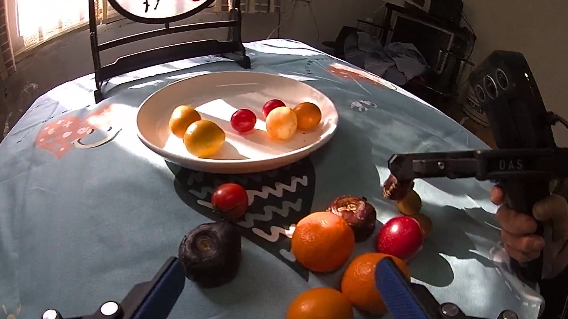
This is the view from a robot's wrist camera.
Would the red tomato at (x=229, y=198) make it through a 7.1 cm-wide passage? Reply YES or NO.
YES
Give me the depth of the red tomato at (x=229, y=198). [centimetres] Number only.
18.6
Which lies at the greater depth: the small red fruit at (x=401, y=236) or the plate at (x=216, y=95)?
plate
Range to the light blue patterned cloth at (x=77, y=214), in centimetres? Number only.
17.4
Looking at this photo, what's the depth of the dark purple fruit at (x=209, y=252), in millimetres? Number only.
151
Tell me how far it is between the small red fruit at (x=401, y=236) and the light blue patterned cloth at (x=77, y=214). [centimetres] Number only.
28.5
